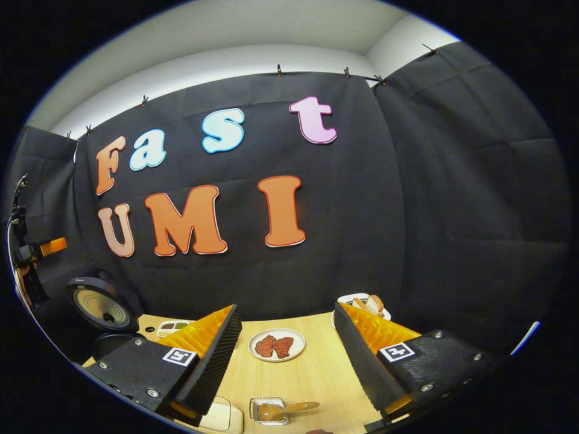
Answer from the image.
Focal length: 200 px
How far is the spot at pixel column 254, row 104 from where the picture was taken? 70.3 centimetres.
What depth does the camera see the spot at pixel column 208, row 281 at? 74.3 centimetres.
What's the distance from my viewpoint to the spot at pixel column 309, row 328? 63.5 centimetres.
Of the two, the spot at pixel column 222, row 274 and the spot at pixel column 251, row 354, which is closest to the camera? The spot at pixel column 251, row 354.
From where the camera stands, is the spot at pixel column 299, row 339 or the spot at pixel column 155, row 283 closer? The spot at pixel column 299, row 339.
